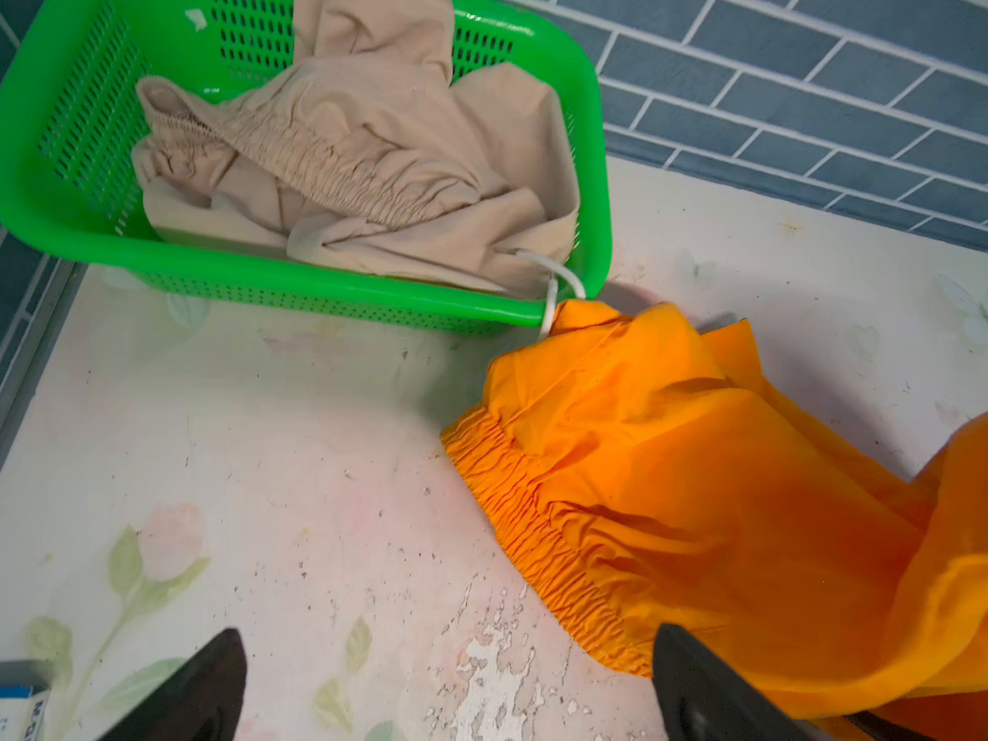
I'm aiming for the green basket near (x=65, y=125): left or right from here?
left

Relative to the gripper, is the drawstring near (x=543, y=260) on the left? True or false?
False

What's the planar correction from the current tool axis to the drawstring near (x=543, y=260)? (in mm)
right 70, up 39

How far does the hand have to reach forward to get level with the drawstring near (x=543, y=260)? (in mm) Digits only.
237

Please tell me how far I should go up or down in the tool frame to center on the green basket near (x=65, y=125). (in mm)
up 117

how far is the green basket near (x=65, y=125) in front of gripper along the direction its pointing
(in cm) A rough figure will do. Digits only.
25

